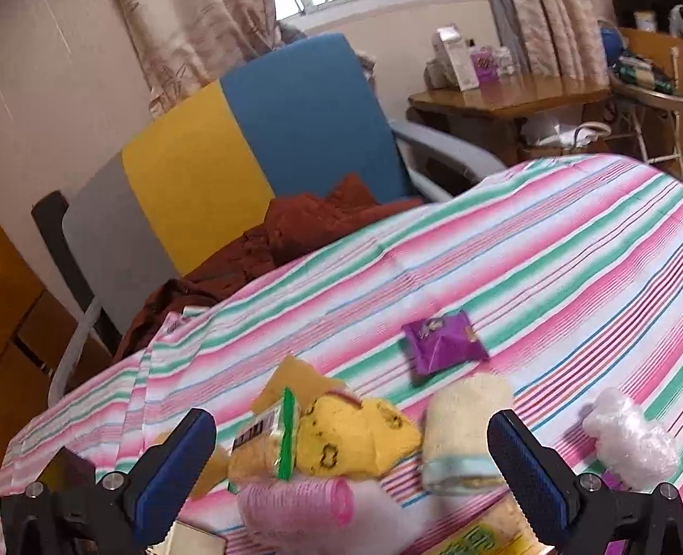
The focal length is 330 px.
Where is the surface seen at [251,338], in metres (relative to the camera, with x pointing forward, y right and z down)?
(0.366, -0.106, 0.069)

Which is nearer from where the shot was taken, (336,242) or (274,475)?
(274,475)

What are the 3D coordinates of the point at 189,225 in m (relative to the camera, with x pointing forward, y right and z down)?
(0.884, -0.447, -0.161)

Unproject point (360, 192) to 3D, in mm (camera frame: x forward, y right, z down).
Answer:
(707, 42, -188)

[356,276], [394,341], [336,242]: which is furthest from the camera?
[336,242]

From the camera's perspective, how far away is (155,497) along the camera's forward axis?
0.188ft

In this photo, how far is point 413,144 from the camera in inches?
29.37

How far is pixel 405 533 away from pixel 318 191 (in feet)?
2.768

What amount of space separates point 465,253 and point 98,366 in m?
1.714

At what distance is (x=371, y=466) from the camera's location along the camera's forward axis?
167 millimetres

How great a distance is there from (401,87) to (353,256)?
993mm

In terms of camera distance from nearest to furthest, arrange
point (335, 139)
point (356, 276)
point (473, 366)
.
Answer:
1. point (473, 366)
2. point (356, 276)
3. point (335, 139)

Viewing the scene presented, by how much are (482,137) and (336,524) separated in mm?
1013

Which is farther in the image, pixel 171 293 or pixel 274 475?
pixel 171 293

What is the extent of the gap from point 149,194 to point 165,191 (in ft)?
0.184

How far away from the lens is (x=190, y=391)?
0.335 meters

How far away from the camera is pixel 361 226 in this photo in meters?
0.446

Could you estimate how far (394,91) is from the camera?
1.078m

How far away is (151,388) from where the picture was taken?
0.353 m

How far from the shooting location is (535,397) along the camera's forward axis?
0.629 feet

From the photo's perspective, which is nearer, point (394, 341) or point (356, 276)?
point (394, 341)

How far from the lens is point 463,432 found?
161 mm

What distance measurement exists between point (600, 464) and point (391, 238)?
0.324m
